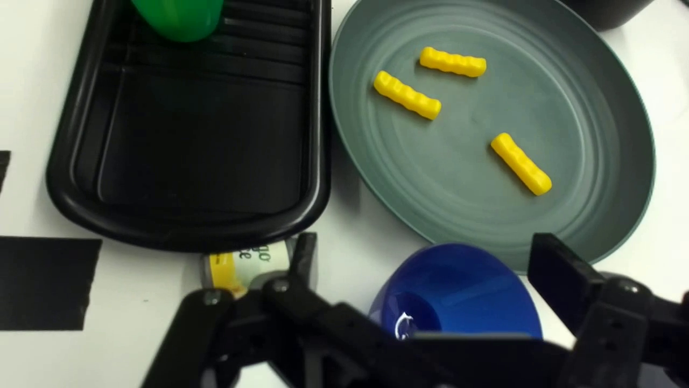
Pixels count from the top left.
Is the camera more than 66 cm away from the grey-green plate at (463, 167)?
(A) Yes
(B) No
B

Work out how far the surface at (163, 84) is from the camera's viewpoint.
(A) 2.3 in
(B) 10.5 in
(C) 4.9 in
B

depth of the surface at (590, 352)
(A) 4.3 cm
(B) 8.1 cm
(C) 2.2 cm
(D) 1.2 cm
B

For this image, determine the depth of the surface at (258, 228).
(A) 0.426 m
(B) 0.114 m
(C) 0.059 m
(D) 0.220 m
D

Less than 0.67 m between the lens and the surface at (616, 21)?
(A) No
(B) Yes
B

